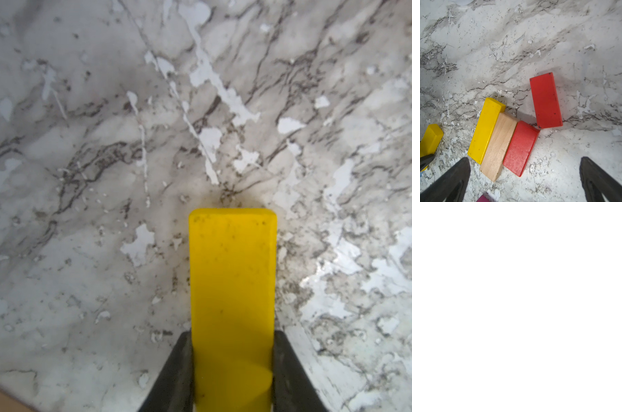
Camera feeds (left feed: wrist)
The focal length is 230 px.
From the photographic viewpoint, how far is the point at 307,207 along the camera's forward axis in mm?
88

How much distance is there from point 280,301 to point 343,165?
2.26 inches

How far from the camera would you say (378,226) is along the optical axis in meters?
0.09

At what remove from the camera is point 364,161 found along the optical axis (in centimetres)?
8.3

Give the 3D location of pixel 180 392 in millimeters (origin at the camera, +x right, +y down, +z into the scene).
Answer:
(-7, 52, 69)

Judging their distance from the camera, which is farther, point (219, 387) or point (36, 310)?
point (36, 310)

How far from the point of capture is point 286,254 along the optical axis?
0.09 m

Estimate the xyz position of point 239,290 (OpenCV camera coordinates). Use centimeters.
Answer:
(1.1, 2.6, 7.4)

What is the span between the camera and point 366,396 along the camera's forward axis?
9.7cm

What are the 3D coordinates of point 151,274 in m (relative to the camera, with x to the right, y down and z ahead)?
(-0.022, 0.027, 0.098)

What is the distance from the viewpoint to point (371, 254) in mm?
88

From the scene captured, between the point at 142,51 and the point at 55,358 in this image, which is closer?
the point at 142,51

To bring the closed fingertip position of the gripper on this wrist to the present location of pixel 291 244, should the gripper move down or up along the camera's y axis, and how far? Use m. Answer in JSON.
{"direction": "up", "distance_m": 0.037}

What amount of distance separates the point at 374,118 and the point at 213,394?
0.361 feet

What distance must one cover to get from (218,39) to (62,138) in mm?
68

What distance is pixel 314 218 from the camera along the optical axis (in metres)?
0.09

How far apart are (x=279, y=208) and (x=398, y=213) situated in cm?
4.7

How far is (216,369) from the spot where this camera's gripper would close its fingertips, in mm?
16

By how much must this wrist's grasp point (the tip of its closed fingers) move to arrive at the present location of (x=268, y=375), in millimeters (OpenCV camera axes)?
(12, 1, -20)

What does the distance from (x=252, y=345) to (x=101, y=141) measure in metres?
0.09

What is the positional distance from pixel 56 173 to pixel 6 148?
0.02 metres

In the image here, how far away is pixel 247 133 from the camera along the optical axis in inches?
3.39

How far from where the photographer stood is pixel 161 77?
8.7 centimetres

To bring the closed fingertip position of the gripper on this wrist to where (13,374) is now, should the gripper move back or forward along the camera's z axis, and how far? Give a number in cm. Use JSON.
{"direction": "forward", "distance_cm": 1.7}

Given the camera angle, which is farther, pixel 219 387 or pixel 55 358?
pixel 55 358
